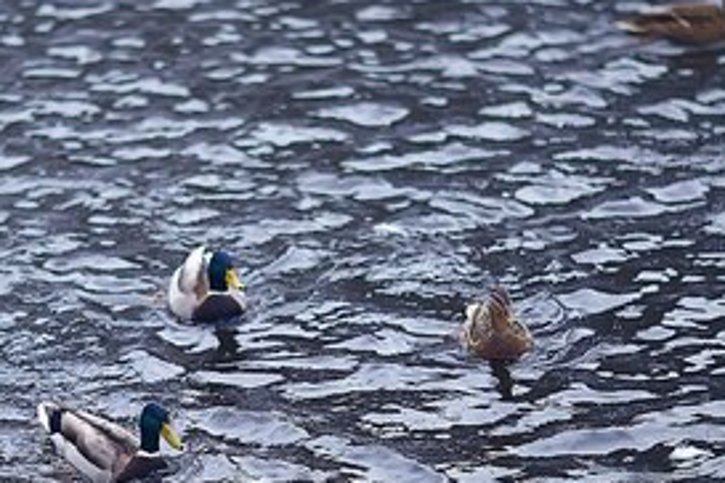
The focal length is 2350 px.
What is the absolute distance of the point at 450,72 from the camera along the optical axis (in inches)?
1053

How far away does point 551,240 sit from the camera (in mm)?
23460

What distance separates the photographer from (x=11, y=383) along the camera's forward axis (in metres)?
21.3

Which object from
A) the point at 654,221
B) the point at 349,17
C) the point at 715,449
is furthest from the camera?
the point at 349,17

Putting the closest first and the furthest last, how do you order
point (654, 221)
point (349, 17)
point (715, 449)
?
1. point (715, 449)
2. point (654, 221)
3. point (349, 17)

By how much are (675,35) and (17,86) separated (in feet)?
24.8

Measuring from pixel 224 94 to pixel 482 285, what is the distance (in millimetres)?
5099

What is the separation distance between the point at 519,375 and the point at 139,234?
475 cm

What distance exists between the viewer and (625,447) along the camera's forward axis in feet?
65.5

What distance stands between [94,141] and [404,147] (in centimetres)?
342

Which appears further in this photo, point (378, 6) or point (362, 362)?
point (378, 6)

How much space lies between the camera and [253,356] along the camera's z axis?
2181cm

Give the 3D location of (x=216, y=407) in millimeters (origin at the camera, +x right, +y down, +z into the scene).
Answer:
(-1303, 1483, 20922)

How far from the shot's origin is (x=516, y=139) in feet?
83.2

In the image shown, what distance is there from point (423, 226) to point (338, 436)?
4.03 meters

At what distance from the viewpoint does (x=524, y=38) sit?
27.4m

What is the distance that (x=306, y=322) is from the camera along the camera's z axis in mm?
22325

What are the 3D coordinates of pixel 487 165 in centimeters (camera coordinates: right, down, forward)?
(130, -79, 2481)

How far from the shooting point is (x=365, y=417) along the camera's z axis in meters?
20.6

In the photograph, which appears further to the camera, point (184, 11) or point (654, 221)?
point (184, 11)

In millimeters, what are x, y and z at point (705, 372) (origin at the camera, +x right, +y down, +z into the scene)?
(3023, 1165, 21034)

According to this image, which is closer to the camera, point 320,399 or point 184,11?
point 320,399

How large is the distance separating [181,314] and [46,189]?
11.0 feet
